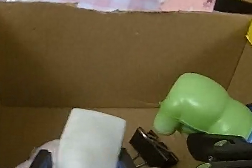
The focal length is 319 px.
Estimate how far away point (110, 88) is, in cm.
29.6
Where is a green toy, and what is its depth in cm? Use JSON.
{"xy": [205, 110], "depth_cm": 18.2}
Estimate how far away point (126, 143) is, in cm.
28.4
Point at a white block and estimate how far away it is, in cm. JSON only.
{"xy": [89, 157], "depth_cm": 13.2}
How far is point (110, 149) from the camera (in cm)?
13.5
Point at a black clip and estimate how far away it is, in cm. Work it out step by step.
Position in the image: (154, 148)
Endpoints: (142, 159), (162, 141)
Span in pixels = √((162 - 142)² + (159 - 141)²) = 27 px
Actual span ≈ 2.3 cm
Depth = focal length · actual span / span in pixels = 319 · 2.3 / 27 = 27.2 cm
